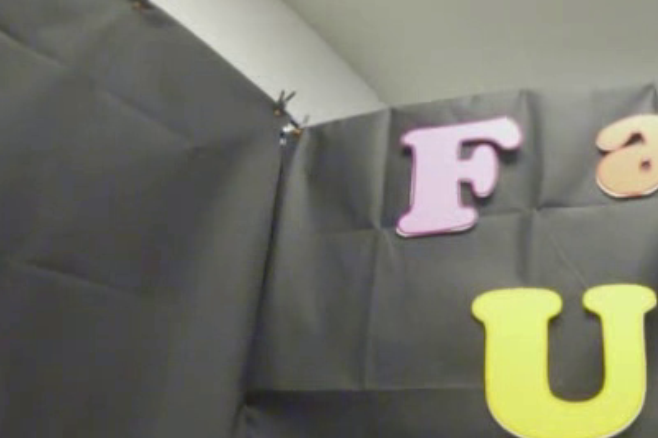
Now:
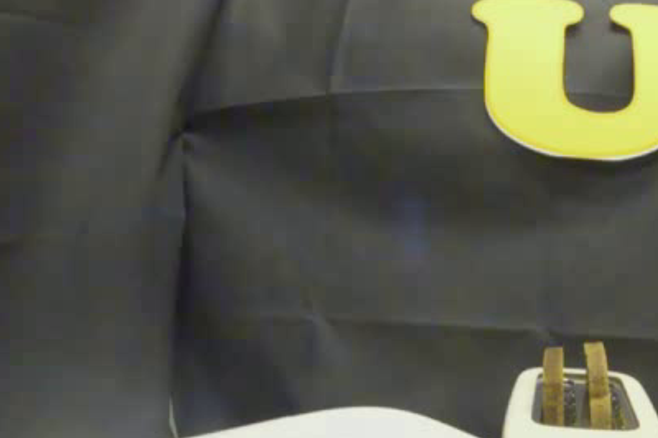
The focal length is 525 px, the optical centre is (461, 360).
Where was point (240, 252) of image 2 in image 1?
out of view
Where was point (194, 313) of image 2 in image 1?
out of view
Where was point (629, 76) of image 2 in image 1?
[600, 363]
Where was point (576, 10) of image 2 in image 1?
[556, 300]
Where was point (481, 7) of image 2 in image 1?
[478, 304]
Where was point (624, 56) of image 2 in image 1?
[596, 343]
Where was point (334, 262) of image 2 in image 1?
out of view
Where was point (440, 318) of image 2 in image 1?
out of view
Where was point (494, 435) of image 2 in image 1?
out of view
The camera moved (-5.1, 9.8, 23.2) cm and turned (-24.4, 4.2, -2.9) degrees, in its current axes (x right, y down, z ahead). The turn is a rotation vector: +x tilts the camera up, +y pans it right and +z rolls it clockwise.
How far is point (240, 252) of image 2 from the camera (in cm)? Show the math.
In image 1: out of view, so can't triangulate
Depth: about 79.7 cm
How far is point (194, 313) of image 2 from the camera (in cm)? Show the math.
In image 1: out of view, so can't triangulate
Depth: about 83.2 cm
